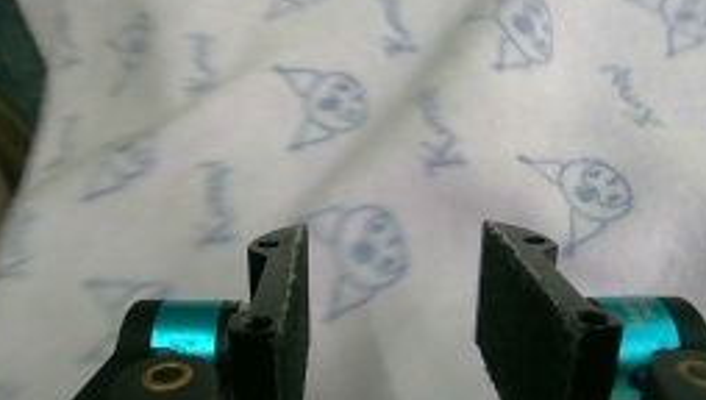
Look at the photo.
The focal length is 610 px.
Question: Please report the distance between the lens and the printed cloth at (523, 101). I need it in cm. Leave out the unit.
Answer: 17.0

Question: What's the spatial distance between the spot at pixel (562, 215) and the spot at pixel (523, 87), in cm? Leave out the unit.
Answer: 4.2

Question: Estimate the distance from the camera to the spot at pixel (346, 229). I need it in cm. Leave out the unit.
Answer: 14.9

Question: the depth at the spot at pixel (532, 51), in cm? Leave out the unit.
Answer: 18.0

Question: How far back from the lens is the spot at pixel (223, 62), in cm? Leave out the unit.
Answer: 18.3

Question: Straight-line distance, the printed cloth at (523, 101) to the spot at pixel (346, 229), in cm? Leave out the unit.
Answer: 6.3

